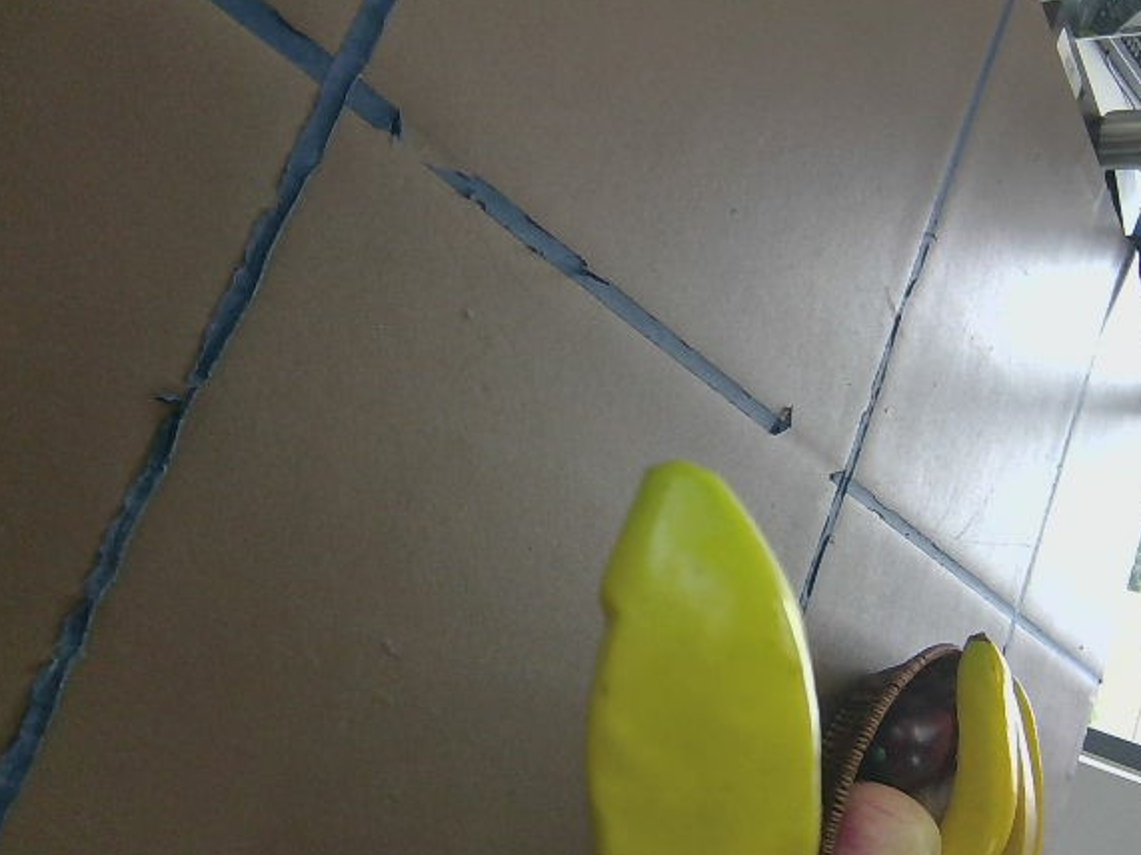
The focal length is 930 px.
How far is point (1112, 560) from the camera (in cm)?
111.8
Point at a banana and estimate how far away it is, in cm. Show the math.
Location: (984, 794)
Edges: (958, 766), (1017, 772)
Size in the image = sqrt((1017 - 958)^2 + (772 - 766)^2) = 59 px
Real size ≈ 3.7 cm
Distance from the camera = focal length * real size / size in the image = 930 * 3.7 / 59 = 58.3 cm
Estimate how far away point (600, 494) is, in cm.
41.4
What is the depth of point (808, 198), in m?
0.500
